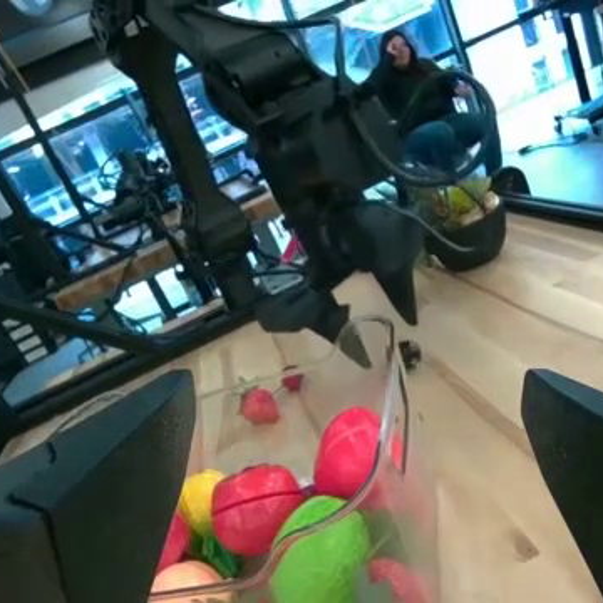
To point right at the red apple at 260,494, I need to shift 46 mm to the left and 157 mm down.
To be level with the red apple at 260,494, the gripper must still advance 157 mm.
